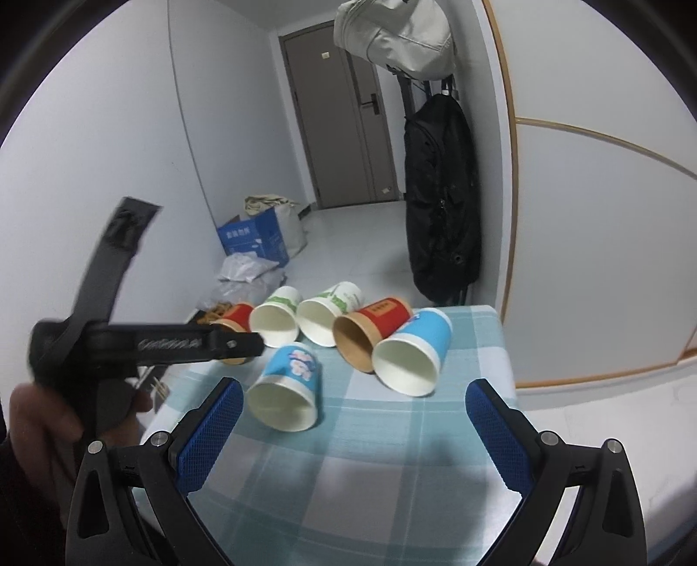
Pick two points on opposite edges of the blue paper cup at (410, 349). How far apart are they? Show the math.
Real span ≈ 9.6 cm
Edge pixels: (396, 391), (425, 308)
Span in pixels = √((425 − 396)² + (391 − 308)²) = 88 px
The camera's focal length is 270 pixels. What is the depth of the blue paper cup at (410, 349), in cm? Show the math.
Depth = focal length × real span ÷ span in pixels = 270 × 9.6 ÷ 88 = 29.5 cm
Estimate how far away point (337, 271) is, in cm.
149.2
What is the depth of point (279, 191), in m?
2.09
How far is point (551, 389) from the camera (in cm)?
52.3
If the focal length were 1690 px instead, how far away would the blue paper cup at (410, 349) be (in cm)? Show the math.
Depth = focal length × real span ÷ span in pixels = 1690 × 9.6 ÷ 88 = 184.4 cm
